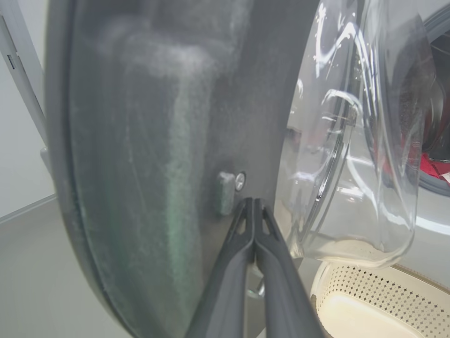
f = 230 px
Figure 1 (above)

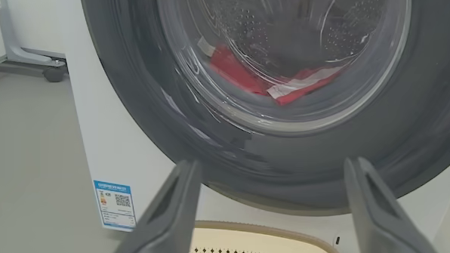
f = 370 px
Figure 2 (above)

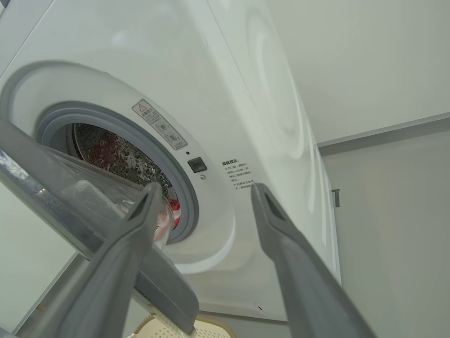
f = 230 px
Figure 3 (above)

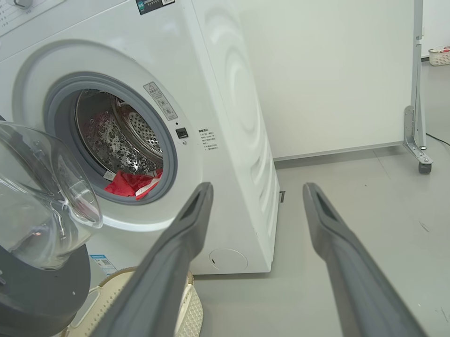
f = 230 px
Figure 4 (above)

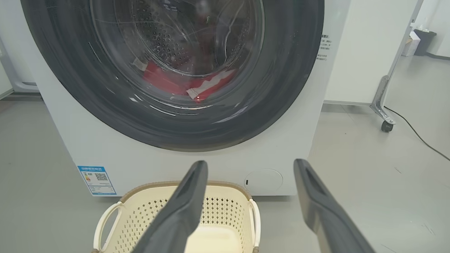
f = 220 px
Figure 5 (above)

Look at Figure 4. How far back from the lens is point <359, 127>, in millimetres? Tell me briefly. The camera is separated from point <359, 127> by 874 mm.
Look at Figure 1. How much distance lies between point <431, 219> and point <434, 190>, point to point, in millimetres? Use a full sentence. The real-world distance between point <431, 219> and point <434, 190> is approximately 58 mm.
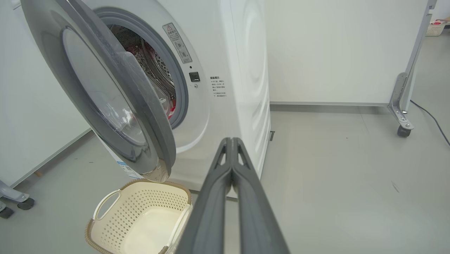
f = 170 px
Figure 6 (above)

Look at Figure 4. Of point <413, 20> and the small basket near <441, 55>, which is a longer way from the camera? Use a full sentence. Comparing the small basket near <441, 55> and point <413, 20>, the more distant object is the small basket near <441, 55>.
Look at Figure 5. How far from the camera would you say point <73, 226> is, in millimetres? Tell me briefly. The camera sees point <73, 226> at a depth of 515 mm.
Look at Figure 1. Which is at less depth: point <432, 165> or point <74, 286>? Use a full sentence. In the comparison between point <432, 165> and point <74, 286>, the closer to the camera is point <432, 165>.
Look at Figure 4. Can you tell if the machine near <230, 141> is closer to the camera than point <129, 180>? yes
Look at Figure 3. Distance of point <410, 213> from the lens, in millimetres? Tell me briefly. The photo places point <410, 213> at a depth of 582 mm.
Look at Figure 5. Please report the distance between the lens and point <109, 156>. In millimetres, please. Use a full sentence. The estimated depth of point <109, 156> from the camera is 498 mm.
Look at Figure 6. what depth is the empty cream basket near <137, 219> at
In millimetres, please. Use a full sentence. The depth at the empty cream basket near <137, 219> is 572 mm.
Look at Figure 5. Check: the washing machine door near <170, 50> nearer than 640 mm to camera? yes
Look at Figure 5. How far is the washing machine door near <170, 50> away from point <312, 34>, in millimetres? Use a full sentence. Point <312, 34> lies at a distance from the washing machine door near <170, 50> of about 260 mm.
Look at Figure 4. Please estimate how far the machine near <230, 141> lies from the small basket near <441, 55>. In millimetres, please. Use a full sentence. The real-world distance between the machine near <230, 141> and the small basket near <441, 55> is approximately 2315 mm.
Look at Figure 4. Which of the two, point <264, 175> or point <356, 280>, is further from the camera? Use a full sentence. Out of point <264, 175> and point <356, 280>, the one further from the camera is point <264, 175>.
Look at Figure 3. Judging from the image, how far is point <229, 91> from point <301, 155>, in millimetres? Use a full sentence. Measured in 3D, the distance from point <229, 91> to point <301, 155> is 249 mm.
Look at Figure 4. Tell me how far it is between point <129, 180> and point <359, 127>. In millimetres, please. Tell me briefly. Straight-line distance, point <129, 180> to point <359, 127>: 839 mm.
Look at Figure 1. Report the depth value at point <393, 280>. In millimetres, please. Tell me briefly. The distance from the camera to point <393, 280> is 399 mm.
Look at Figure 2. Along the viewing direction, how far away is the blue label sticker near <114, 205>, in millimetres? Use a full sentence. From the lens, the blue label sticker near <114, 205> is about 615 mm away.
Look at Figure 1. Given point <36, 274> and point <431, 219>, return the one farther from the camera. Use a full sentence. Comparing point <431, 219> and point <36, 274>, the more distant object is point <36, 274>.
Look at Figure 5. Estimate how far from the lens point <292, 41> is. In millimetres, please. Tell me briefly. The z-distance from the camera to point <292, 41> is 324 mm.
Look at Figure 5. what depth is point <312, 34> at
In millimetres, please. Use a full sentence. Seen from the camera, point <312, 34> lies at a depth of 307 mm.
